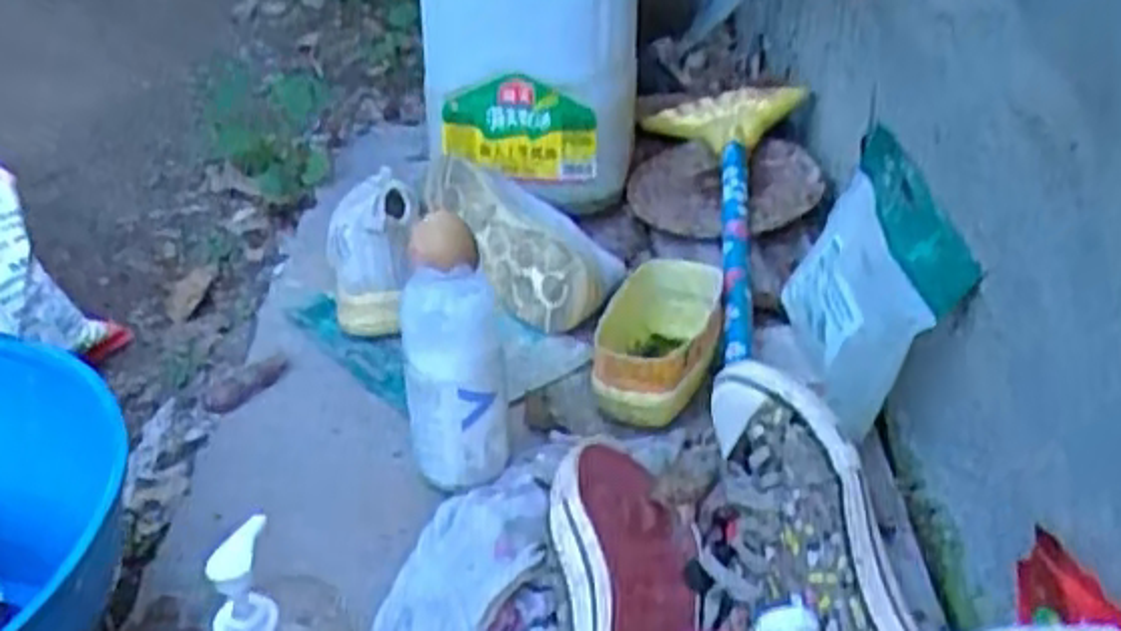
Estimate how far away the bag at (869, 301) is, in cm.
82.1
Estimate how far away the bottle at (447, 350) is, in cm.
73.7
